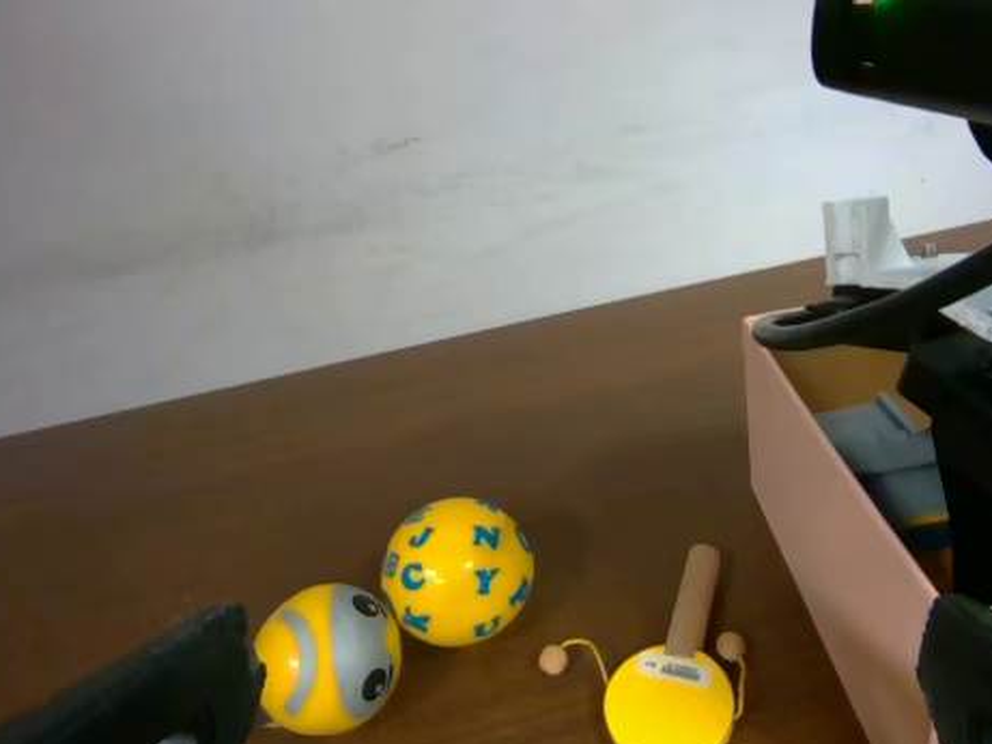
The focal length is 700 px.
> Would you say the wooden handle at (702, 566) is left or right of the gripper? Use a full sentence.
Relative to the end effector, the wooden handle at (702, 566) falls on the right.
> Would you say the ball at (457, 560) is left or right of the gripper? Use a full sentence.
Relative to the end effector, the ball at (457, 560) falls on the left.
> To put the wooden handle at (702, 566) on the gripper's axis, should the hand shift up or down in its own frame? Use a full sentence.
For pointing at the wooden handle at (702, 566), the required vertical shift in gripper coordinates is down.
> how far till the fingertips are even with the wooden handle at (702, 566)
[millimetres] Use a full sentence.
The gripper's remaining advance to be level with the wooden handle at (702, 566) is 176 mm.
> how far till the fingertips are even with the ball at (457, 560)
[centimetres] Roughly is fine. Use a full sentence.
The remaining forward travel before the fingers are even with the ball at (457, 560) is 15 cm.
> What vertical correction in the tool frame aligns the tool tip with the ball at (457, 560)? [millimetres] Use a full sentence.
The TCP, moving up or down in the gripper's frame to center on the ball at (457, 560), needs to go 114 mm down.
